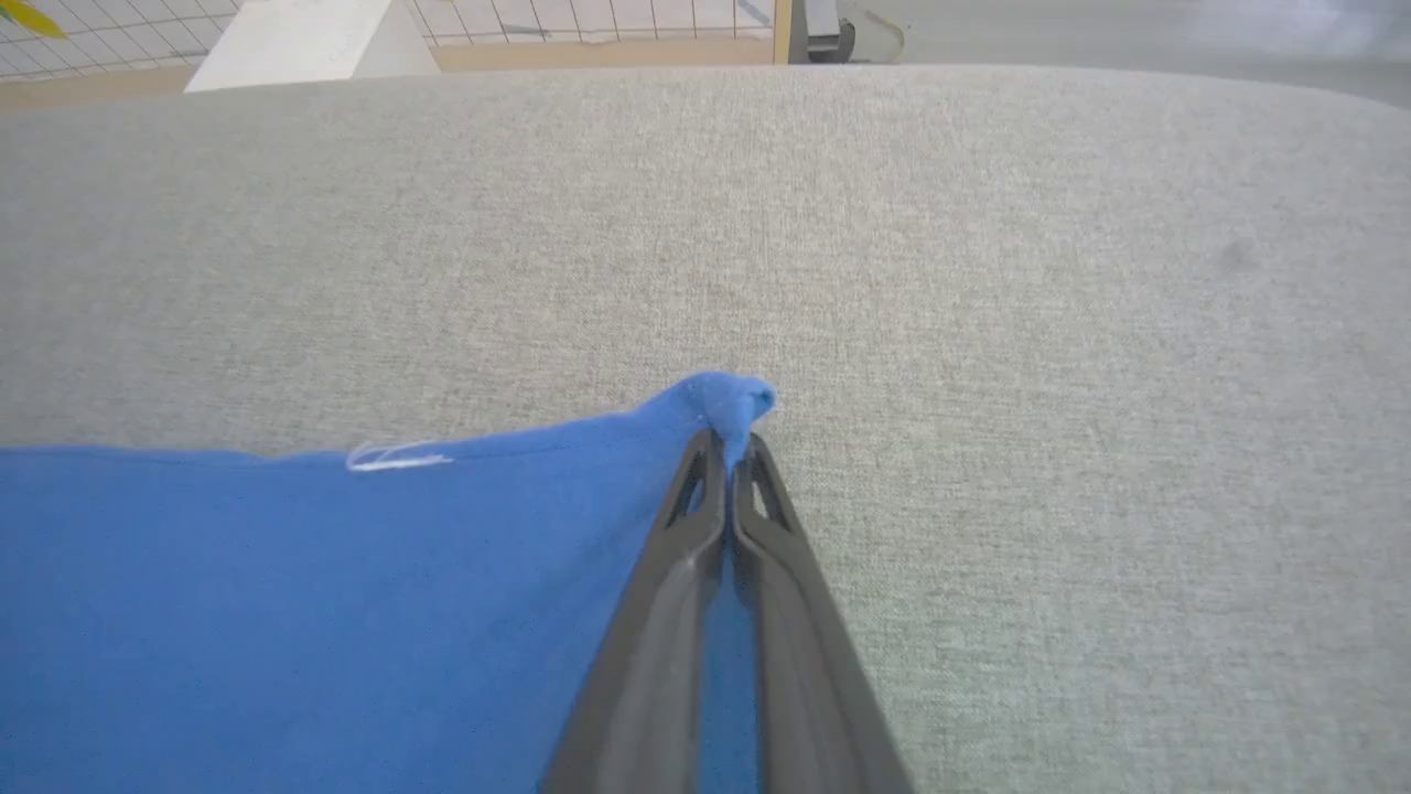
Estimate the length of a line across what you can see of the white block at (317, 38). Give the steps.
True size ≈ 24.2 cm
Edge pixels: (214, 46), (416, 31)
Apparent size = √((416 - 214)² + (46 - 31)²) = 203 px
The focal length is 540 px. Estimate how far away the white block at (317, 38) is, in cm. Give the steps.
Distance = focal length · true size / apparent size = 540 · 24.2 / 203 = 64.4 cm
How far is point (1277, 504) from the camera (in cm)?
13.6
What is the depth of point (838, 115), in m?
0.208
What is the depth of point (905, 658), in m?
0.123
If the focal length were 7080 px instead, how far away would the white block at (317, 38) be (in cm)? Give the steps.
Distance = focal length · true size / apparent size = 7080 · 24.2 / 203 = 844.0 cm
